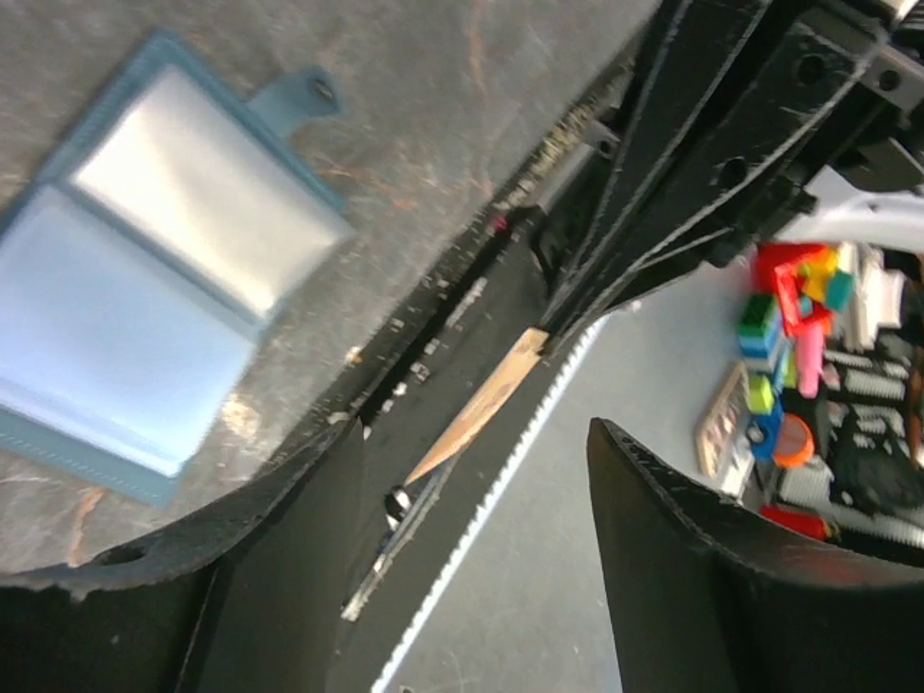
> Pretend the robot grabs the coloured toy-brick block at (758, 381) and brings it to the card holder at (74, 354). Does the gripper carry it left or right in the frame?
left
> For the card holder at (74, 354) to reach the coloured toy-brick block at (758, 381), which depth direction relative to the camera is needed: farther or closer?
farther
